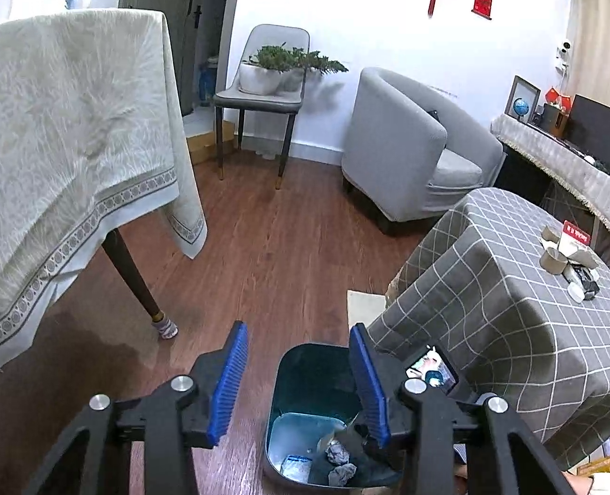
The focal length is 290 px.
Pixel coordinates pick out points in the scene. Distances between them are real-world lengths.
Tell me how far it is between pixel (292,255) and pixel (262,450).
about 67.5 centimeters
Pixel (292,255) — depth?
about 104.2 centimeters
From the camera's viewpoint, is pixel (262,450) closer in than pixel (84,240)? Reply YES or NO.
NO
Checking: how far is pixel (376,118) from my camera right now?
about 111.3 centimeters
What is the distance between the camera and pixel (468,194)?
about 42.3 centimeters
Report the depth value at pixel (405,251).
about 118.6 centimeters
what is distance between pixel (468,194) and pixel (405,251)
about 78.6 centimeters
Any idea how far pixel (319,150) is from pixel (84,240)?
about 164.6 centimeters
